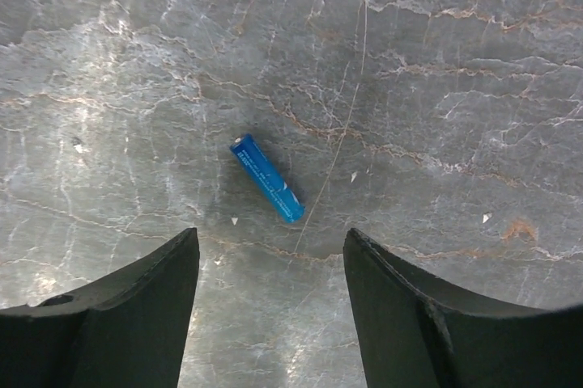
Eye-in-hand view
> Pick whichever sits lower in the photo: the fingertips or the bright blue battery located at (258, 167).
The fingertips are lower in the photo.
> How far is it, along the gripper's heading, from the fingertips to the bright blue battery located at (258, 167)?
The bright blue battery located at (258, 167) lies ahead of the gripper tips, along the gripper axis, by 1.8 cm.
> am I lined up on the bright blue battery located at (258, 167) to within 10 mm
no
